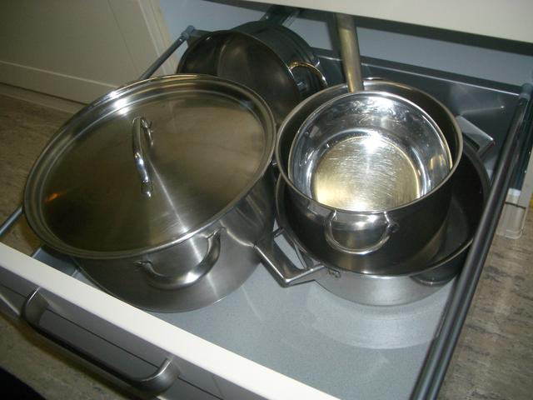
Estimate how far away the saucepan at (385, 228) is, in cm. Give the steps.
Opposite edges: (368, 78), (368, 271)
True span ≈ 26.9 cm
Span in the image = 271 − 78 = 193 px
Focal length ≈ 540 px
Depth = focal length × true span / span in the image = 540 × 26.9 / 193 = 75.3 cm
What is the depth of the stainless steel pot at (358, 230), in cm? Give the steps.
Opposite edges: (369, 78), (369, 271)
True span ≈ 26.9 cm
Span in the image = 271 − 78 = 193 px
Depth = focal length × true span / span in the image = 540 × 26.9 / 193 = 75.3 cm
